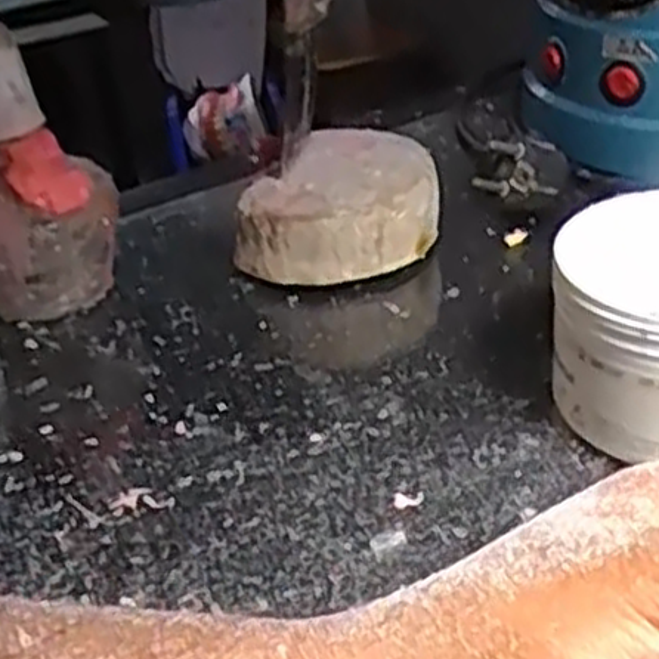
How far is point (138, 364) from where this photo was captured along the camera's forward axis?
43.7 centimetres

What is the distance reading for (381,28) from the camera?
3.293ft

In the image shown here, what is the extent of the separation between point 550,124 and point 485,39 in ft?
1.710

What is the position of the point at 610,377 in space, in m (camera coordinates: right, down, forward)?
(0.089, 0.015, 0.337)

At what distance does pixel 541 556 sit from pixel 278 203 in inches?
11.11

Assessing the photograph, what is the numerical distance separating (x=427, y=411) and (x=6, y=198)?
7.47 inches

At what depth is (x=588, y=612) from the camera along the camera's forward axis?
0.611ft

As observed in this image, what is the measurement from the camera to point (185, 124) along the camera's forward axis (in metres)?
0.935

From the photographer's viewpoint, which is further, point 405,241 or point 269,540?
point 405,241

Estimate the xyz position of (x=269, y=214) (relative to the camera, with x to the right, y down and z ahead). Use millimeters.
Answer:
(-25, -48, 456)

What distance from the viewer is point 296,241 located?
1.492ft

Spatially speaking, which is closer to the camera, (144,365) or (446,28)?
(144,365)

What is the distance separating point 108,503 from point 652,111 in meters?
0.313

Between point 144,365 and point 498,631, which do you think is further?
point 144,365

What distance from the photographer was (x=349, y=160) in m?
0.490

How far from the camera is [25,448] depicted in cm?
39.2

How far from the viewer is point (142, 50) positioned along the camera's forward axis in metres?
0.928

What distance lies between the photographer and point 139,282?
487 mm

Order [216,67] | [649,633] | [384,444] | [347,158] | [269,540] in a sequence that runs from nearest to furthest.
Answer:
[649,633], [269,540], [384,444], [347,158], [216,67]

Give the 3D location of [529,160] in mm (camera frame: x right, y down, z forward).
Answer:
(92, -78, 489)

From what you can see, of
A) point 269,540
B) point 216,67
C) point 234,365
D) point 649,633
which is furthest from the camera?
point 216,67

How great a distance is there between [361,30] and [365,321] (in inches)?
24.05

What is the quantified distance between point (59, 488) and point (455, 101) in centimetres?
36.8
